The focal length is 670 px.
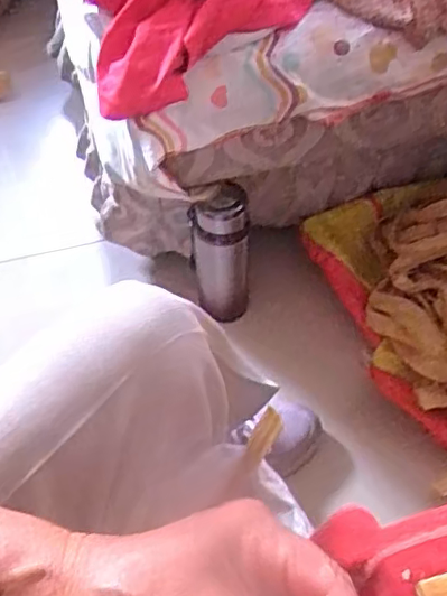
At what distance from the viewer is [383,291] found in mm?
923

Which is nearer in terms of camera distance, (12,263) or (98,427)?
(98,427)

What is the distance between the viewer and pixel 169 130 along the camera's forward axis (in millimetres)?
655

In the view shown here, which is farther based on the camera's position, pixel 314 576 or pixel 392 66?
pixel 392 66

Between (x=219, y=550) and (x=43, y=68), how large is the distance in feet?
3.987

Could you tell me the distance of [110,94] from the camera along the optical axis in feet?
2.121

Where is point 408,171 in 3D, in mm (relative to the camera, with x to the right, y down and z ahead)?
(274, -187, 993)

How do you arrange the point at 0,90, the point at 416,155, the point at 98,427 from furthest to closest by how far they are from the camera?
the point at 0,90 → the point at 416,155 → the point at 98,427

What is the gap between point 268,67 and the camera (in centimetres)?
66.2

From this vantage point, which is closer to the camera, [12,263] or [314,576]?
[314,576]

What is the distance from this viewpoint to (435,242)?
0.888 m

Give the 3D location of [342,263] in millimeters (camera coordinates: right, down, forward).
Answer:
(170, -49, 960)

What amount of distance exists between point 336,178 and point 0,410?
674mm

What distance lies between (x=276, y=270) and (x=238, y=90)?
1.255ft

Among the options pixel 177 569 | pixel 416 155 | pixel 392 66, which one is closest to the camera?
pixel 177 569

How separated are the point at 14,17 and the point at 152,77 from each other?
91.1 cm

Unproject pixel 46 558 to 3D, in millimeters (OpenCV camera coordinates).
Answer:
(-69, 102, 262)

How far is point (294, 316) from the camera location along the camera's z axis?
990mm

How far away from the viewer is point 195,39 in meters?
0.637

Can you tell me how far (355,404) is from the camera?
92.5cm

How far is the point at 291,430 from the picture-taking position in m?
0.824

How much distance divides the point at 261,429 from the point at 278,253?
53.7 cm

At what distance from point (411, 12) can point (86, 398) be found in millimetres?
527
